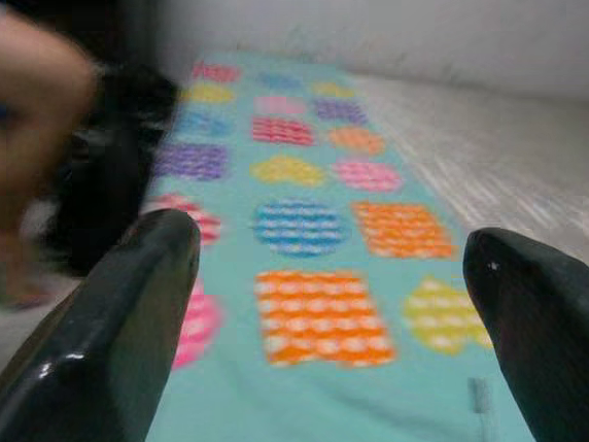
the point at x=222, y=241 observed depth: 56 centimetres
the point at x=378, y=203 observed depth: 71 centimetres
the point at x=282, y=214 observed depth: 64 centimetres
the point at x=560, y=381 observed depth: 7 centimetres
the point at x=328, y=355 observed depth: 43 centimetres
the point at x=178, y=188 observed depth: 66 centimetres
